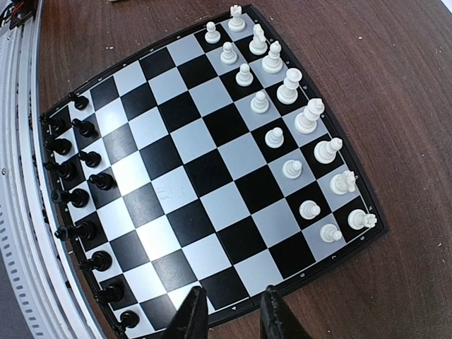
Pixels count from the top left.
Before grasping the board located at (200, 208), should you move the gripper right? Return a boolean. false
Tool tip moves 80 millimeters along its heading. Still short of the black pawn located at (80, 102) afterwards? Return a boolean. true
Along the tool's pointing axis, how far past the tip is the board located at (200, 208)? 4.1 inches
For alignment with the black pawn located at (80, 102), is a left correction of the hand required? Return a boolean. true
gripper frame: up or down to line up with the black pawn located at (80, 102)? up
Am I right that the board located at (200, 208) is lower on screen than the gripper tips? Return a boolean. false
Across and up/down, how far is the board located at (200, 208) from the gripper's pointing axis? left 1.0 inches / down 0.9 inches
